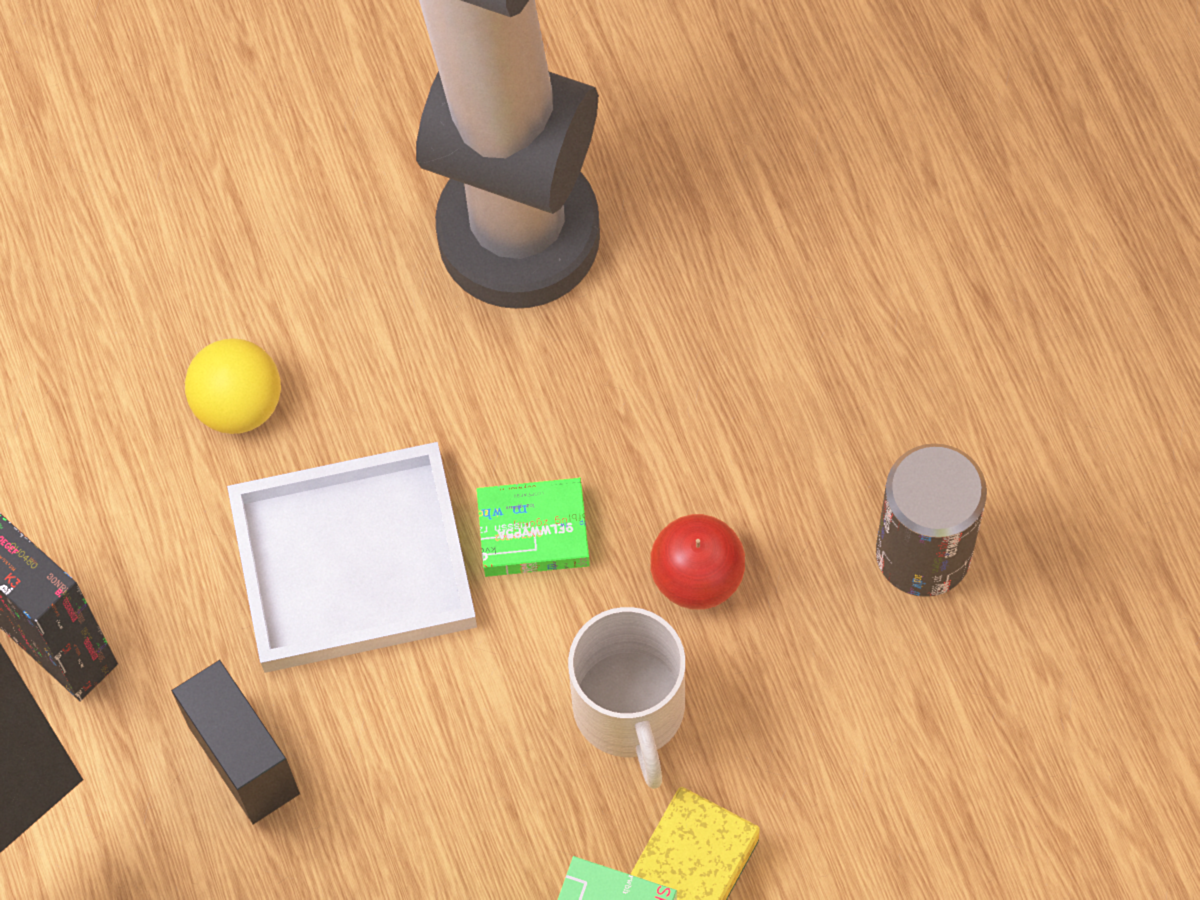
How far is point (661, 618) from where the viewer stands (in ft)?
6.720

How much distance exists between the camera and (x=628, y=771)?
209.8 cm

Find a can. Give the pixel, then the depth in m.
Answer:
[930, 519], 2.032 m

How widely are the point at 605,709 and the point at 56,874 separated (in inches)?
15.05

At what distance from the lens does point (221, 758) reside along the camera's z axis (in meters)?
2.022

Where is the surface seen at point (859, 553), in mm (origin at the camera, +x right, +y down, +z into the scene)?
(179, 71, 2155)

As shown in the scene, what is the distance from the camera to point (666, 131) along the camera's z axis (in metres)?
2.285

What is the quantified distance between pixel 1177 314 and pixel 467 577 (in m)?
0.538

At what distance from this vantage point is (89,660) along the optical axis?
6.855 feet

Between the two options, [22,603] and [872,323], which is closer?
[22,603]

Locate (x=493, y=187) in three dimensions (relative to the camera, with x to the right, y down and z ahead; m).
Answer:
(-0.071, -0.175, 2.086)

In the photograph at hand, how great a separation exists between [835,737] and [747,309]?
0.324 metres

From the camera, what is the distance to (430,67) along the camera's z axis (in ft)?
7.581

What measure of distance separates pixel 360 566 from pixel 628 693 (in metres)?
0.207

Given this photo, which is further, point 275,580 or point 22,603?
point 275,580

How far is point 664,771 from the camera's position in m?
2.097

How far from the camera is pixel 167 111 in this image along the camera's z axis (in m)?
2.301

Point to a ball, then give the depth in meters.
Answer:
[232,386], 2.145 meters

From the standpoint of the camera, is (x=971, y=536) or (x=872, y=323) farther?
(x=872, y=323)
